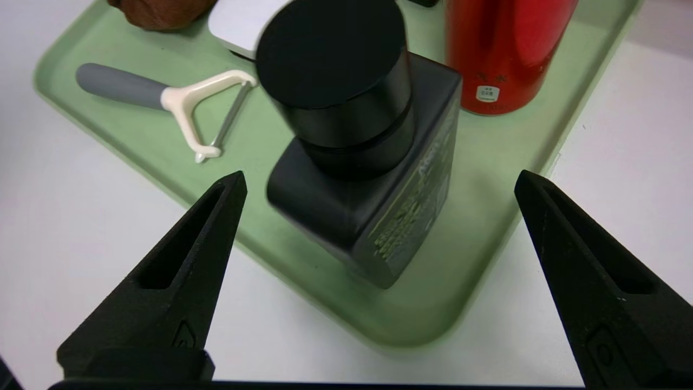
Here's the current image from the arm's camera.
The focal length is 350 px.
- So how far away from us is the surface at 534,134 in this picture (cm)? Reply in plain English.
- About 19.6cm from the camera.
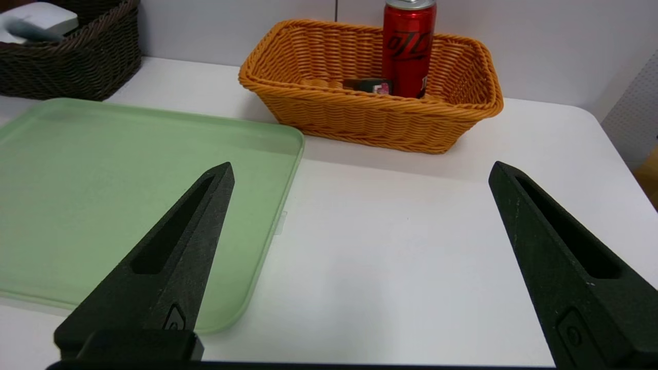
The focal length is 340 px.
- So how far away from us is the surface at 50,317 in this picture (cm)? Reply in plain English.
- About 26.4cm from the camera.
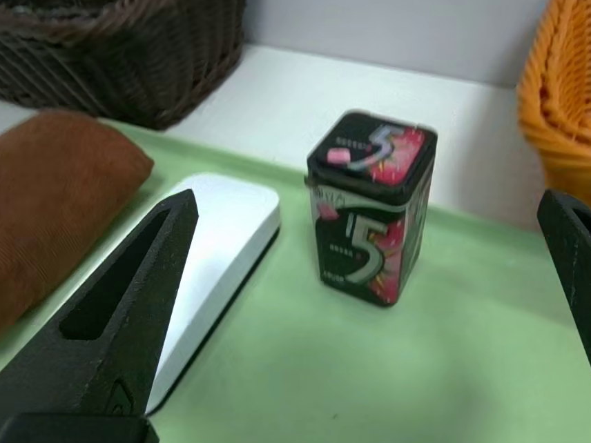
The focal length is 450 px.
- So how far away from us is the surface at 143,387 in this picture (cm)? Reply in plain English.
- About 9.2cm from the camera.
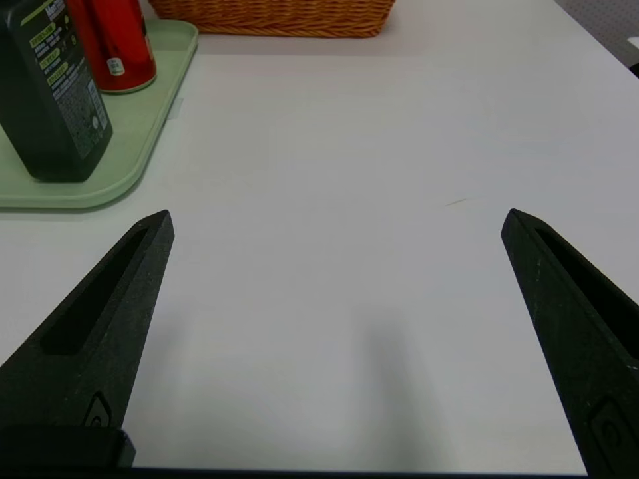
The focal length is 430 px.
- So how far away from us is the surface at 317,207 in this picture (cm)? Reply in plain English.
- About 25.8cm from the camera.
